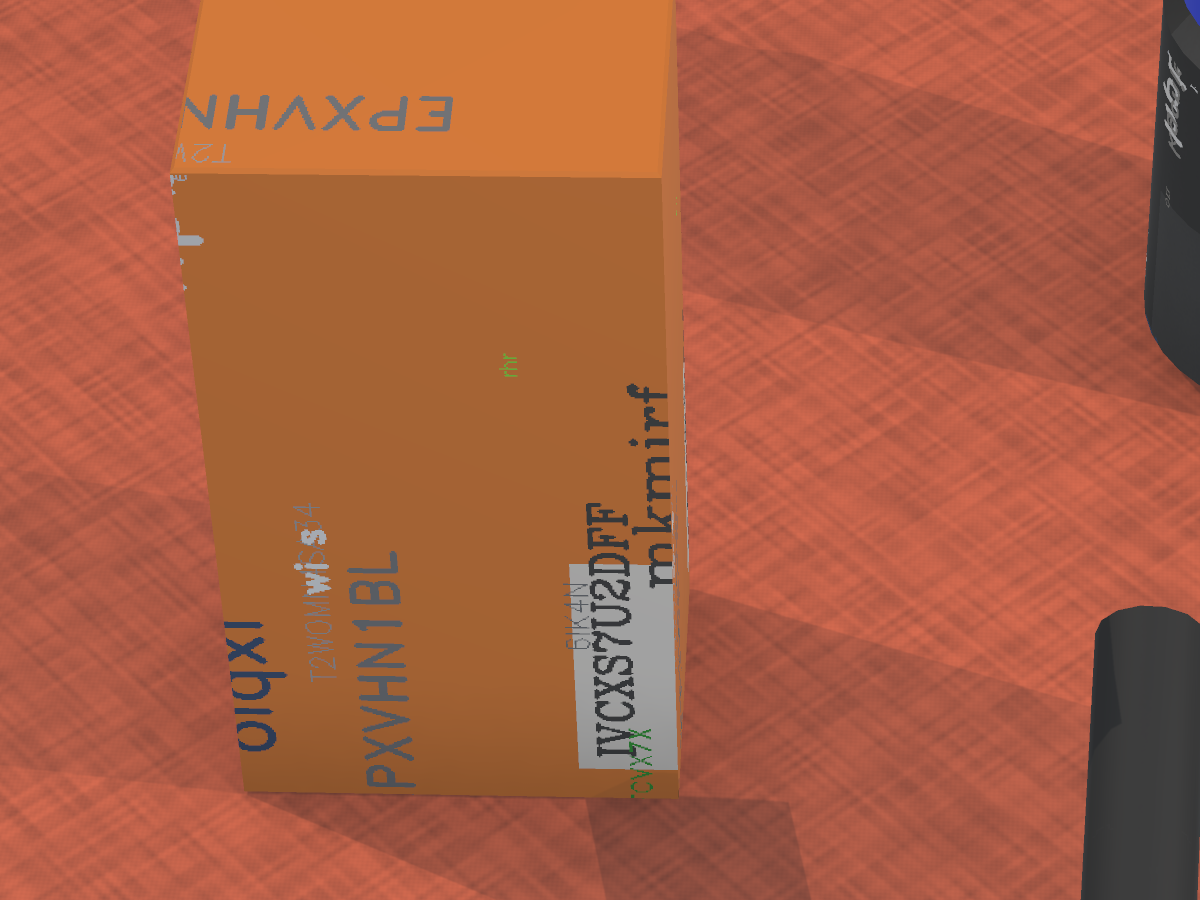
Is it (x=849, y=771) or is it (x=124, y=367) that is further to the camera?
(x=124, y=367)

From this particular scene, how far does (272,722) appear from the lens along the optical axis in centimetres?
99.0

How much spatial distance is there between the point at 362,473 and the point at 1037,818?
0.542 feet

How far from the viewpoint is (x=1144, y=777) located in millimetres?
909

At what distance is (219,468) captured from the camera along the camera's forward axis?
93.9cm

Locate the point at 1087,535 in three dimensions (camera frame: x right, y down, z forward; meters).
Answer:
(0.108, 0.019, 1.054)

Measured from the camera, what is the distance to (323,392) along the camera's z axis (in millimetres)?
924

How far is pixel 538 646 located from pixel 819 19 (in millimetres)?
272

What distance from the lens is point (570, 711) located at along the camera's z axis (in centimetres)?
98.3

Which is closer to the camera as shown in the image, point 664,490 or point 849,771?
point 664,490

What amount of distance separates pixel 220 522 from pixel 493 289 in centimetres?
8.5

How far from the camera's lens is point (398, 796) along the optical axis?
100.3 centimetres

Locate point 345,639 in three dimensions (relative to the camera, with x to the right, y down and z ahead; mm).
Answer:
(-52, 39, 971)

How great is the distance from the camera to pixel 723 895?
981 millimetres

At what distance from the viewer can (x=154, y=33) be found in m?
1.192

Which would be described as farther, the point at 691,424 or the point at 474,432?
the point at 691,424
